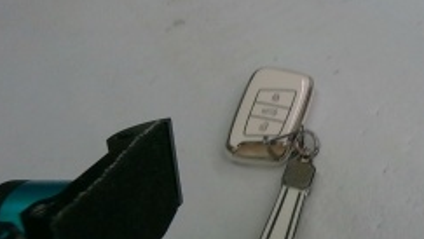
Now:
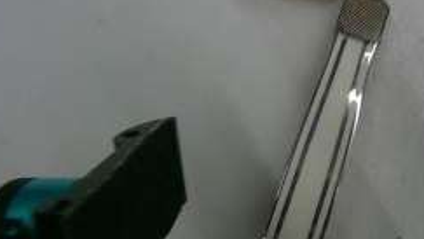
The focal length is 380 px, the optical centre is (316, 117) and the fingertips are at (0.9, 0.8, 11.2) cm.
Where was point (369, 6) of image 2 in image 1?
[302, 167]
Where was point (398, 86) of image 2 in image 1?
[326, 218]
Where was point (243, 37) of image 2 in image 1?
[221, 193]
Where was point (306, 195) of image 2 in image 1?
out of view
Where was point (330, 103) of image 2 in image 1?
[277, 229]
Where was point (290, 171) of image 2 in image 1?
out of view
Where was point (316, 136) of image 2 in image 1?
out of view
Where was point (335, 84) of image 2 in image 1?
[280, 217]
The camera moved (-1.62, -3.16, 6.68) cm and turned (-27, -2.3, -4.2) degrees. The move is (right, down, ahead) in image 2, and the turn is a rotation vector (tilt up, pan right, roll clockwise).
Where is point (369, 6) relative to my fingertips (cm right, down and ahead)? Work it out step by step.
Same point in image 1: (302, 167)
Lens distortion: small
Corrected for the turn = (302, 167) rotated by (27, 2.3, 4.2) degrees = (320, -18)
Disparity in x = 320 - 369 = -49 px
Pixels from centre = 320 - 316 = 4 px
Depth = (focal length * move right - pixels from centre * move ahead) / disparity = (380 * (-1.62) - 4 * 6.68) / (-49) = (-615.6 - 26.72) / (-49) = -642.32 / (-49) = 13.1 cm
Right of the camera = (x - centre x) * depth / focal length = (369 - 316) * 13.1 / 380 = 1.8 cm
Down from the camera = (y - centre y) * depth / focal length = (6 - 117) * 13.1 / 380 = -3.8 cm
From the fingertips = (right, down, depth) - fingertips = (1.8, -3.8, 13.1) - (0.9, 0.8, 11.2) = (0.9, -4.6, 1.9) cm
Would the fingertips close on that exact spot? no
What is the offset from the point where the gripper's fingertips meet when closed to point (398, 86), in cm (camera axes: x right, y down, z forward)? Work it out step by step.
Same point in image 1: (326, 218)
Lens distortion: small
Corrected for the turn = (326, 218) rotated by (27, 2.3, 4.2) degrees = (341, 37)
Disparity in x = 341 - 398 = -57 px
Pixels from centre = 341 - 316 = 25 px
Depth = (focal length * move right - pixels from centre * move ahead) / disparity = (380 * (-1.62) - 25 * 6.68) / (-57) = (-615.6 - 167) / (-57) = -782.6 / (-57) = 13.7 cm
Right of the camera = (x - centre x) * depth / focal length = (398 - 316) * 13.7 / 380 = 3.0 cm
Down from the camera = (y - centre y) * depth / focal length = (86 - 117) * 13.7 / 380 = -1.1 cm
From the fingertips = (right, down, depth) - fingertips = (3.0, -1.1, 13.7) - (0.9, 0.8, 11.2) = (2.1, -1.9, 2.5) cm
Would the fingertips close on that exact spot? no
